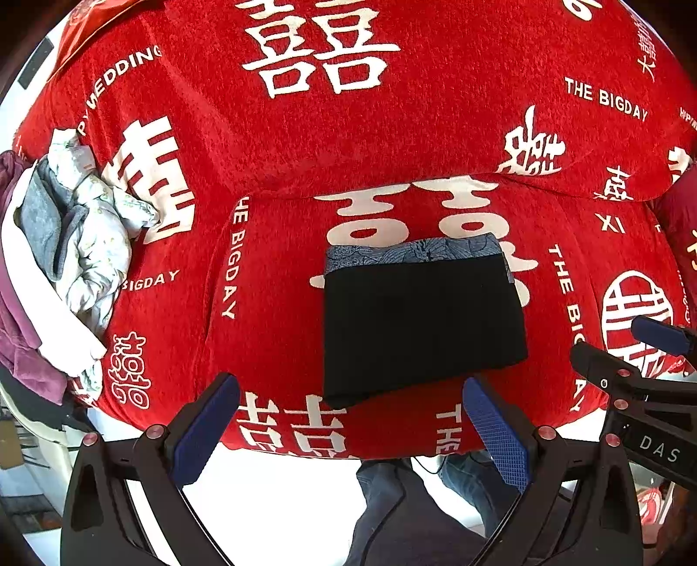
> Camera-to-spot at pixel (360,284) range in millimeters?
Approx. 356 millimetres.
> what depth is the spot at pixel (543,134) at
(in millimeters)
Approx. 361 millimetres.
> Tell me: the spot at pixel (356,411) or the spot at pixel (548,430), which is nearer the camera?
The spot at pixel (548,430).
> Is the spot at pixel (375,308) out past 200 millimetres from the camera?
Yes.
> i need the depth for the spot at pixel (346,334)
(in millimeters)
Approx. 346 millimetres.
